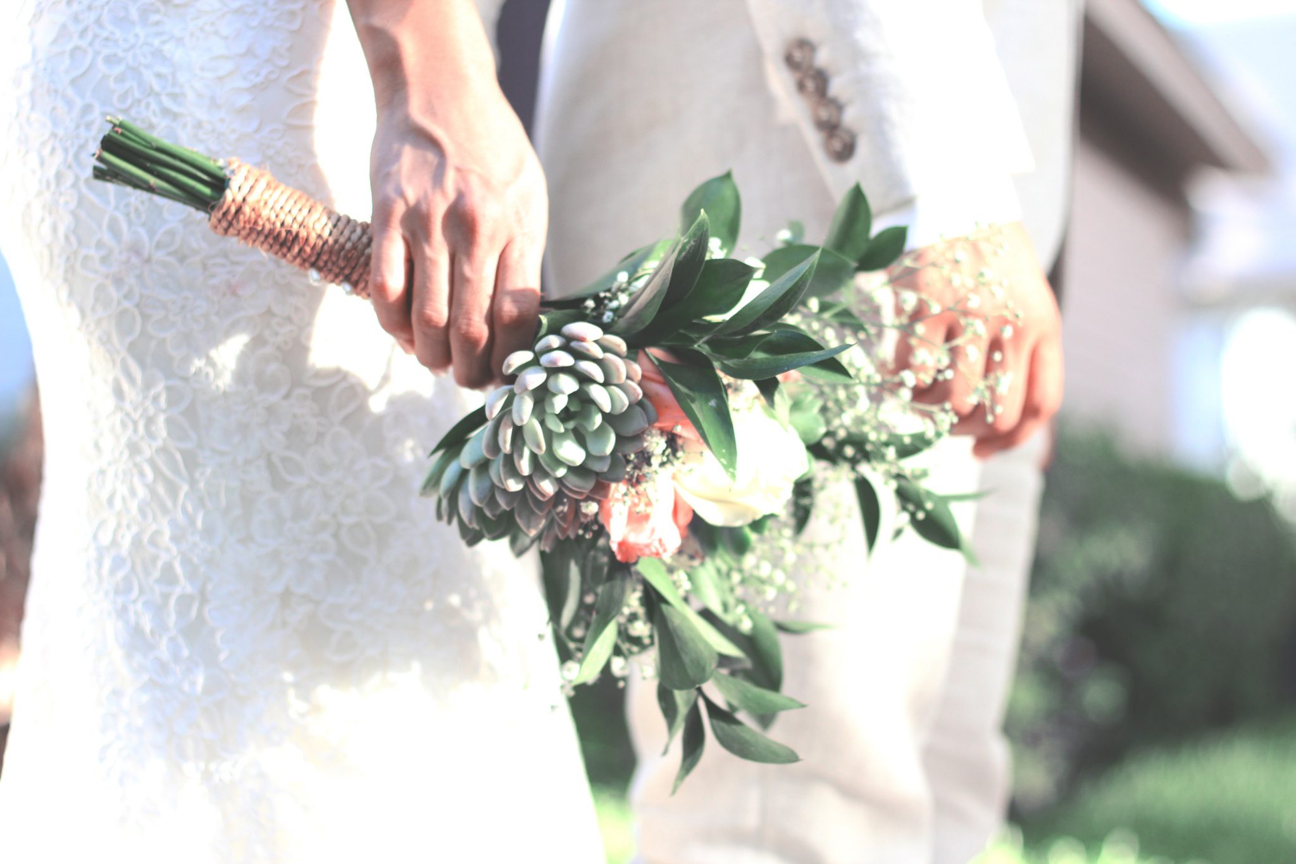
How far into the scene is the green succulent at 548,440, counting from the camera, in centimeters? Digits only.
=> 80.6
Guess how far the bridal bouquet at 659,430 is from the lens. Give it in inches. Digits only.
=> 33.1
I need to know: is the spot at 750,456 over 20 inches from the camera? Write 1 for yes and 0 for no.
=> 1
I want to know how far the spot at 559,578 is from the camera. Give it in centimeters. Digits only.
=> 92.2
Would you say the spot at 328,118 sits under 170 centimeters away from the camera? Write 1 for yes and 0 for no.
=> 1
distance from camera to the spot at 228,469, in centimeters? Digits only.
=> 88.9
